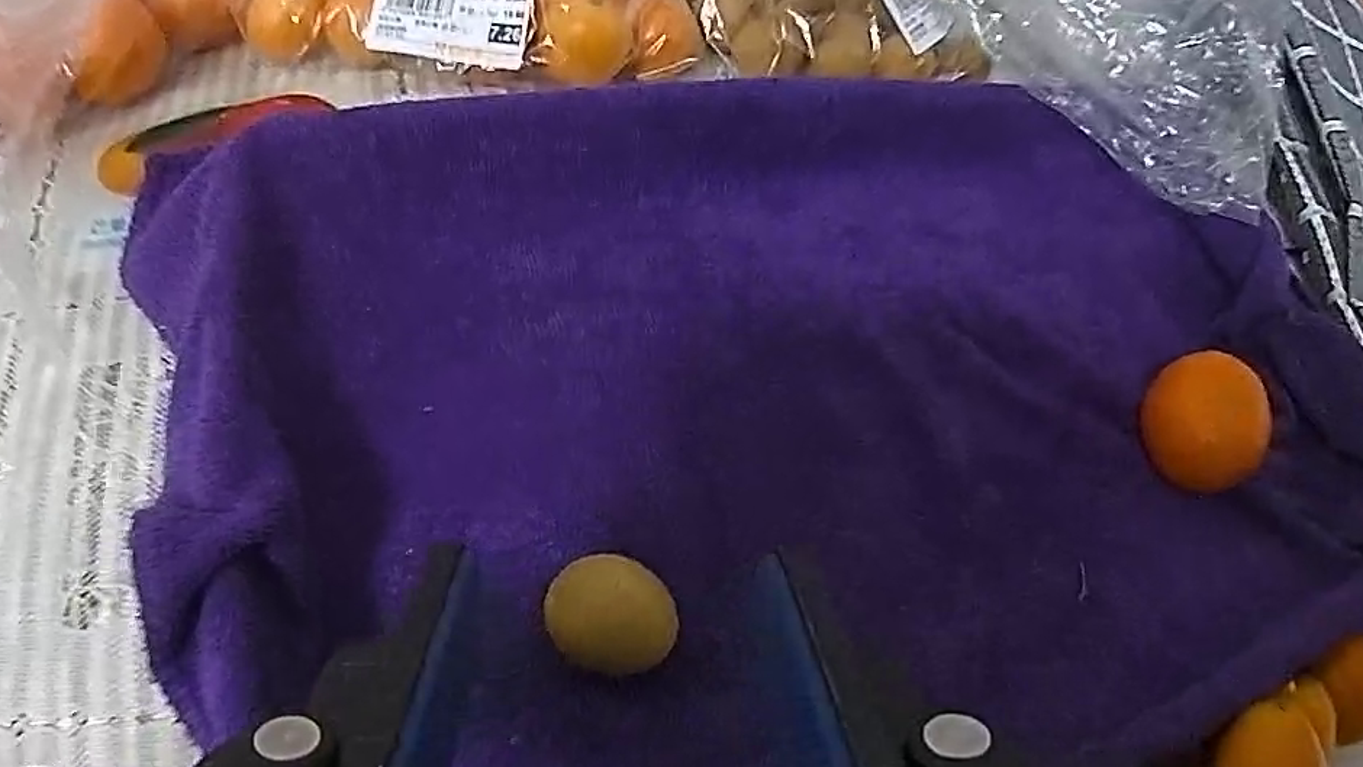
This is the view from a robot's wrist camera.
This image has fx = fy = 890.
For a two-finger grasp, how wide is the small yellow-brown fruit?
[A] 2.7 centimeters [B] 4.0 centimeters
Answer:
A
Depth reading at the orange?
[A] 20.4 centimeters [B] 33.0 centimeters
Answer:
A
I need the actual distance from the small yellow-brown fruit located at column 609, row 609 to the orange located at column 1202, row 421, not the on-screen one.
[A] 32.6 centimeters [B] 16.7 centimeters
Answer:
B
For my depth test, please say which of the small yellow-brown fruit and the purple towel is the farther object.
[A] the purple towel [B] the small yellow-brown fruit
Answer:
A
